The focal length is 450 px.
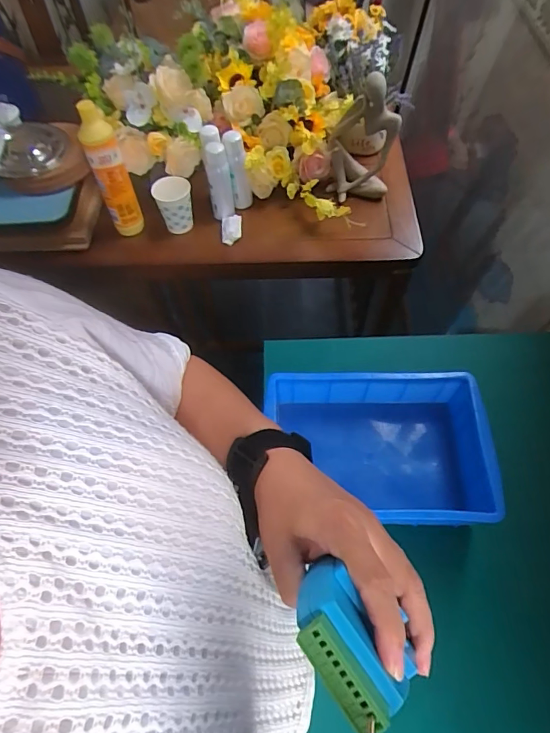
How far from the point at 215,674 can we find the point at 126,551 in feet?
0.302

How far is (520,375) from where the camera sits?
68.4cm

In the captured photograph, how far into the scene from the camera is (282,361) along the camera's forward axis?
759 millimetres

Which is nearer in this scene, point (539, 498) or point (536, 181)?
point (539, 498)

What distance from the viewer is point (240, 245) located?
36.14 inches

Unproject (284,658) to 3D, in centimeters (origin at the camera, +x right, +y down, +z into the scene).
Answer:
(0.7, 21.0, 32.3)

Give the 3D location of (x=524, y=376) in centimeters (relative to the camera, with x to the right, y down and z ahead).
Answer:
(37.9, 1.6, 68.2)

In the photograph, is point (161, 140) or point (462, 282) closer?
point (161, 140)

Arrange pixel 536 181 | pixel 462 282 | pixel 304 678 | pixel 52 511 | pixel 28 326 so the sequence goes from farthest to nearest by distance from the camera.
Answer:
pixel 462 282 → pixel 536 181 → pixel 304 678 → pixel 28 326 → pixel 52 511

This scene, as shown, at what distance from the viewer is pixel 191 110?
0.904 m

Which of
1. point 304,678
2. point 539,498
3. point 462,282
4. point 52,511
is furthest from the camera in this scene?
point 462,282

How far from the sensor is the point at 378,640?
0.731ft

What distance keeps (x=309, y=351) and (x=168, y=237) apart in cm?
43.2

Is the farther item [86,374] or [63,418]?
[86,374]

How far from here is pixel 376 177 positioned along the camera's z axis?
0.924m

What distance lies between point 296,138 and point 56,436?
2.960ft

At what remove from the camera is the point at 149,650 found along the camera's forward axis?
0.727ft

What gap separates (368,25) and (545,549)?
1.142 meters

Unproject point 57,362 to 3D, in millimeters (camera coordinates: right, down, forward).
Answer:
(-115, -2, 238)

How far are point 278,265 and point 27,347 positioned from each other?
0.695 meters

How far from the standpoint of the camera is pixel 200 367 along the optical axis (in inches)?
16.41

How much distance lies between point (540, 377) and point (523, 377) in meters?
0.023

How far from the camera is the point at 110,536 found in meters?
0.221
